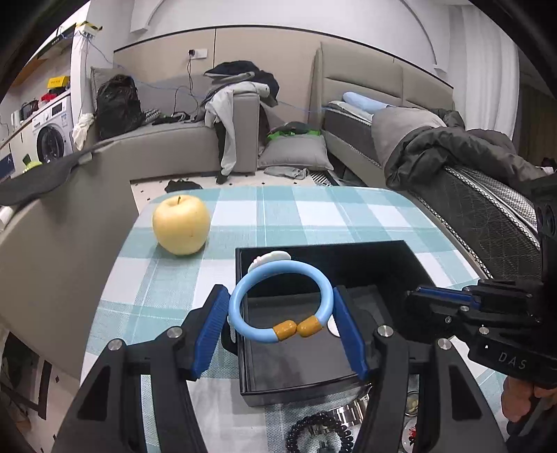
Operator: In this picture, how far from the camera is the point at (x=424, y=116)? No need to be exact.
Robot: roughly 70 cm
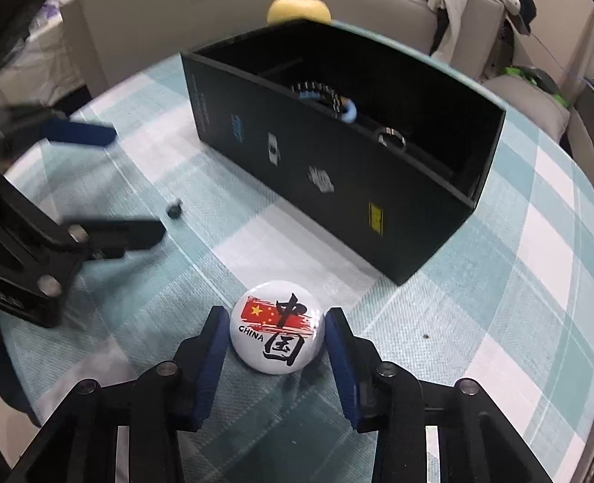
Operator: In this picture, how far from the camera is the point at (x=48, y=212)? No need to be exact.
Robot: roughly 15 cm
